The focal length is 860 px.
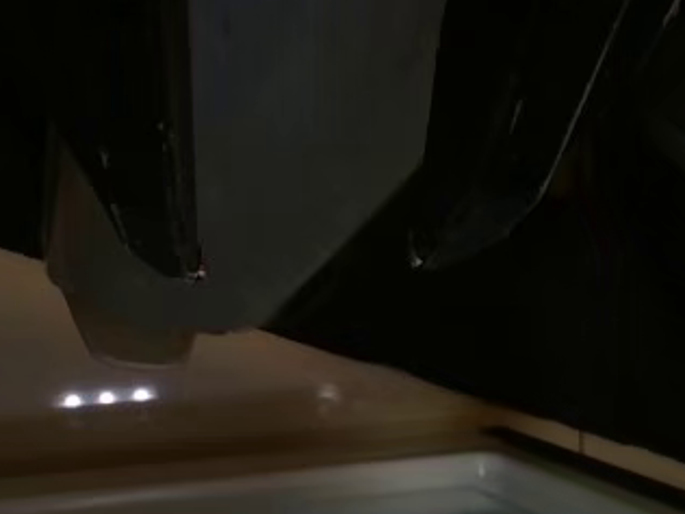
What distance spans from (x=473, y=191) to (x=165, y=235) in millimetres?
33

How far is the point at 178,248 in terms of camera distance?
9.9 cm

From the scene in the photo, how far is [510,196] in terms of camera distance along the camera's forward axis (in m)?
0.090

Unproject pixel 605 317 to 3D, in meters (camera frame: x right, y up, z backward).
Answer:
(0.190, -0.046, -0.655)

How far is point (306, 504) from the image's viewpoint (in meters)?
0.502

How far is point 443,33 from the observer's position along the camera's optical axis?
0.280ft

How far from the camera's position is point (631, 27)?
74 mm

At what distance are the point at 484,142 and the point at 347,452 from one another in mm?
491

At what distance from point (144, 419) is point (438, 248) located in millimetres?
496

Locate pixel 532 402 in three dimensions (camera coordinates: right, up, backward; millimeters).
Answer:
(137, -107, -640)

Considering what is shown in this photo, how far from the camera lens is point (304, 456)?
556 millimetres

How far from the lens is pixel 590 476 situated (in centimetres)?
49.3

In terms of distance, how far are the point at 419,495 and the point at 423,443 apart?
6.5cm

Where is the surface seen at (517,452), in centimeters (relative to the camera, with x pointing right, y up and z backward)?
(11.1, -12.5, -55.5)

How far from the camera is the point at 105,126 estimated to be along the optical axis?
0.257 ft

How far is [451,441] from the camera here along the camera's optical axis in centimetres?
58.9
